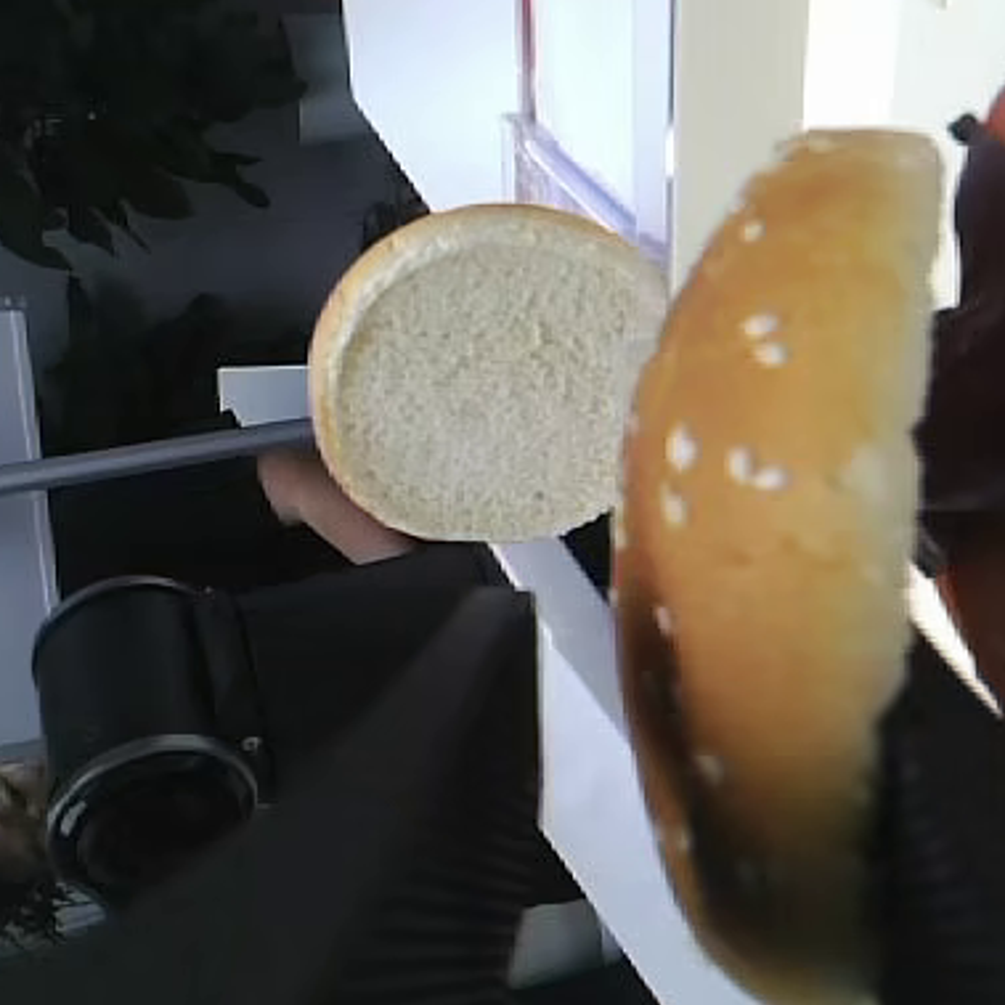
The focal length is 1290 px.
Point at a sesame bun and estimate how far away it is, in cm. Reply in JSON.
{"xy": [767, 513], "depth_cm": 8.8}
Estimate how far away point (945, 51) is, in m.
0.20
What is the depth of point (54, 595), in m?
1.10
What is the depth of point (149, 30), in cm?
297.4
